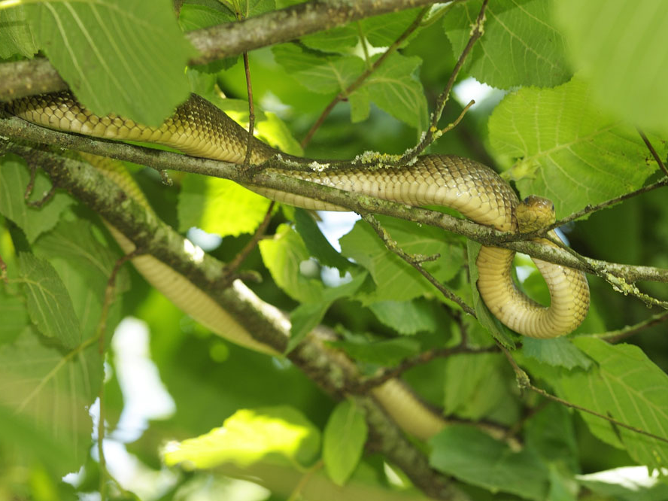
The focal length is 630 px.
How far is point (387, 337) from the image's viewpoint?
4.18 meters

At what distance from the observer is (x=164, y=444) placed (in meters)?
3.63

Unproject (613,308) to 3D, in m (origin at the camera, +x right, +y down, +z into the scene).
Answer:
(2.12, 0.44, 4.78)

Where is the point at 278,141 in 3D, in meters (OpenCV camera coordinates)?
(-0.24, -0.48, 2.76)

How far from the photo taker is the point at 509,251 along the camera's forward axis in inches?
93.5

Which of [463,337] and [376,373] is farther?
[376,373]

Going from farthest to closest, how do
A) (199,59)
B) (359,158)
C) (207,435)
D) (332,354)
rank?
1. (332,354)
2. (207,435)
3. (359,158)
4. (199,59)

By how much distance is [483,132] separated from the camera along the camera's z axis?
4038mm

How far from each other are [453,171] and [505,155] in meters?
0.22

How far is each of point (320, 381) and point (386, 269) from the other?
42.0 inches

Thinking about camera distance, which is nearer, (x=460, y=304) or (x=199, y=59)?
(x=199, y=59)

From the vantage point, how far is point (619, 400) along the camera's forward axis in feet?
8.44

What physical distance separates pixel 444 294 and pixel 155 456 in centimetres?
256

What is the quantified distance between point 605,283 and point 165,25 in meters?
3.91

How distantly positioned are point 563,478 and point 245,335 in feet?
6.32

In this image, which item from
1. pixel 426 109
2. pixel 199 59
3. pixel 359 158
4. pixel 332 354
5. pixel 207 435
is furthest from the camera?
pixel 332 354

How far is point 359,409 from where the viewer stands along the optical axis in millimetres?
3375

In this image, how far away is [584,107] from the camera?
7.48 ft

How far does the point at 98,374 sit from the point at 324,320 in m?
2.09

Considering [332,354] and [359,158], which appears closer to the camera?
[359,158]

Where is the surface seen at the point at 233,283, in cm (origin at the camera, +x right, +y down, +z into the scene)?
(-50, 16, 310)

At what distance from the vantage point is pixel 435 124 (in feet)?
5.34

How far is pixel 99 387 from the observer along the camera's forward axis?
9.24ft
